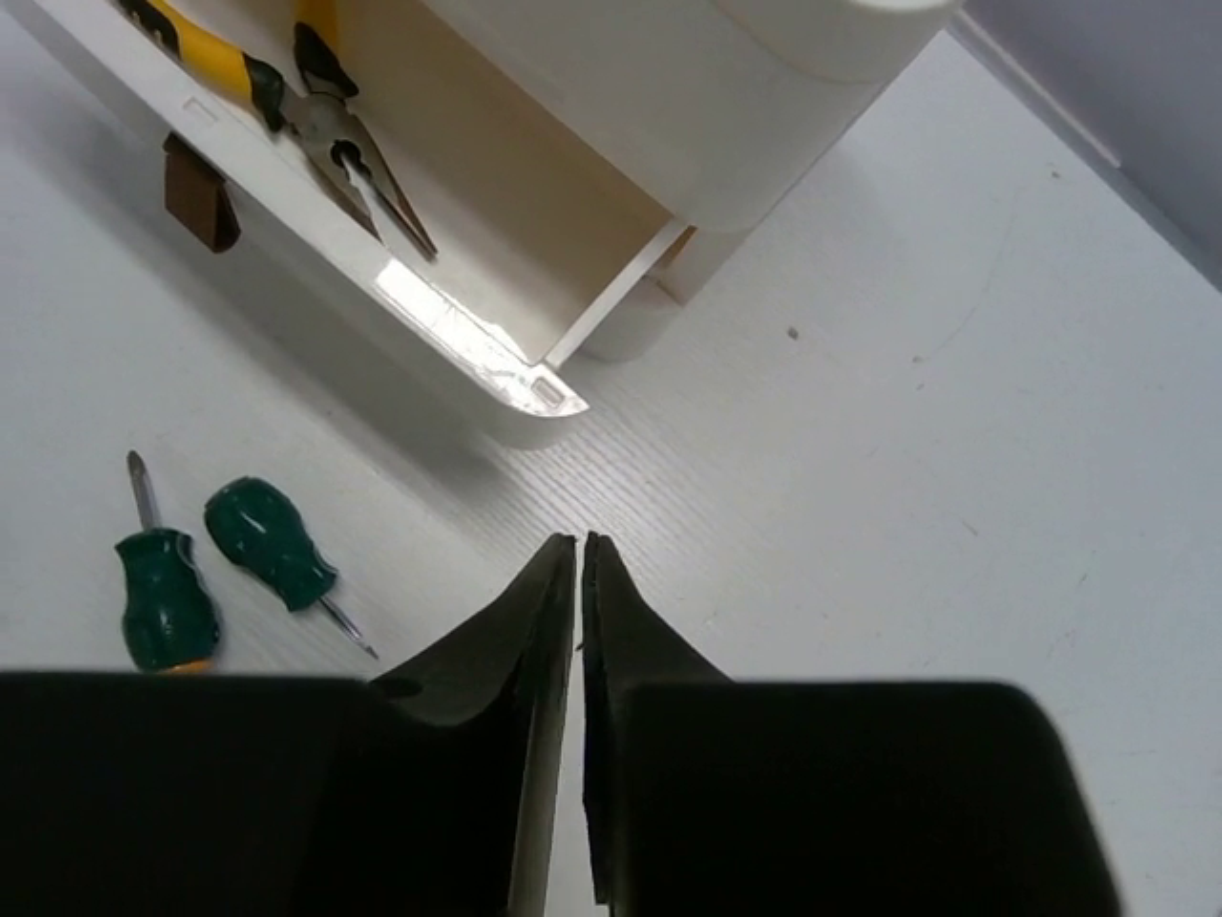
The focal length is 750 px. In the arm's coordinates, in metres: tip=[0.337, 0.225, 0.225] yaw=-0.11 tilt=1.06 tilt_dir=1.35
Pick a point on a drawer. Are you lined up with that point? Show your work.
Drawer: pixel (545, 237)
Where the gripper would land if lowered straight down: (509, 573)
Offset right in the image: about 0.003 m
Offset up in the image: about 0.124 m
Image right, in the arm's axes = (cos(yaw), sin(yaw)) = (cos(-0.11), sin(-0.11)) = (0.994, -0.110)
Image up, in the arm's axes = (-sin(yaw), cos(yaw)) = (0.110, 0.994)
Move = offset right * image right + offset up * image up = 0.003 * (0.994, -0.110) + 0.124 * (0.110, 0.994) = (0.017, 0.123) m
New position = tip + move = (0.337, 0.225) + (0.017, 0.123) = (0.354, 0.348) m
Distance to move = sqrt(0.017^2 + 0.123^2) = 0.124 m
Lined up (within 0.02 m)? 0.124 >= 0.02, so no
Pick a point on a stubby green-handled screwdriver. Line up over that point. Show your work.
Stubby green-handled screwdriver: pixel (256, 526)
Where the gripper would land if lowered straight down: (509, 573)
Offset right in the image: about -0.105 m
Offset up in the image: about 0.017 m
Image right, in the arm's axes = (cos(yaw), sin(yaw)) = (cos(-0.11), sin(-0.11)) = (0.994, -0.110)
Image up, in the arm's axes = (-sin(yaw), cos(yaw)) = (0.110, 0.994)
Move = offset right * image right + offset up * image up = -0.105 * (0.994, -0.110) + 0.017 * (0.110, 0.994) = (-0.102, 0.028) m
New position = tip + move = (0.337, 0.225) + (-0.102, 0.028) = (0.235, 0.253) m
Distance to move = sqrt((-0.102)^2 + 0.028^2) = 0.106 m
Lined up before the move (within 0.02 m)? 0.106 >= 0.02, so no
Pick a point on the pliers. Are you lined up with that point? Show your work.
Pliers: pixel (333, 138)
Where the gripper would land if lowered straight down: (509, 573)
Offset right in the image: about -0.074 m
Offset up in the image: about 0.149 m
Image right, in the arm's axes = (cos(yaw), sin(yaw)) = (cos(-0.11), sin(-0.11)) = (0.994, -0.110)
Image up, in the arm's axes = (-sin(yaw), cos(yaw)) = (0.110, 0.994)
Move = offset right * image right + offset up * image up = -0.074 * (0.994, -0.110) + 0.149 * (0.110, 0.994) = (-0.057, 0.156) m
New position = tip + move = (0.337, 0.225) + (-0.057, 0.156) = (0.280, 0.381) m
Distance to move = sqrt((-0.057)^2 + 0.156^2) = 0.166 m
Lined up (within 0.02 m)? 0.166 >= 0.02, so no
